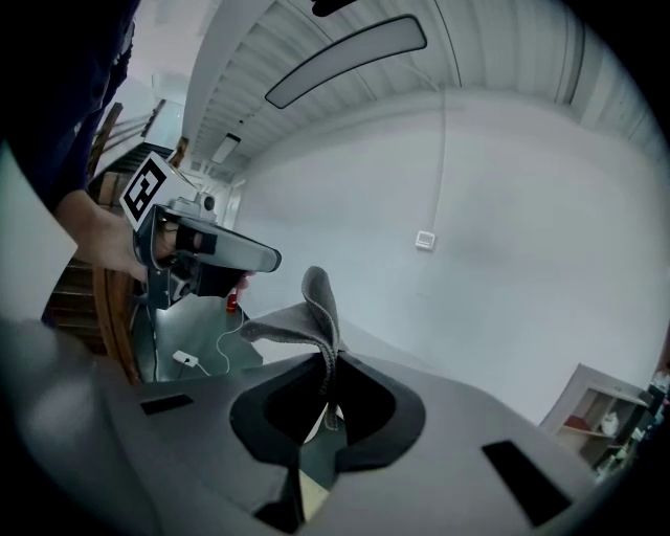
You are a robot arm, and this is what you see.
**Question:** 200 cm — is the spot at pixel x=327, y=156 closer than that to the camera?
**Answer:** Yes

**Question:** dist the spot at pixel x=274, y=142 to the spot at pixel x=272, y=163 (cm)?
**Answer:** Around 47.2 cm.

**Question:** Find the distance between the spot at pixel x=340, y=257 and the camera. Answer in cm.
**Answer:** Maybe 105.3 cm.

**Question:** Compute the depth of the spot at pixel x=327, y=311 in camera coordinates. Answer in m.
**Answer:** 0.112 m, roughly.

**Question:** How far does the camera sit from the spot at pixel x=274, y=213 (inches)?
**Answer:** 64.4 in from the camera.

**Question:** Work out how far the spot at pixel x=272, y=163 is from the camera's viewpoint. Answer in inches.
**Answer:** Estimated at 72.6 in.

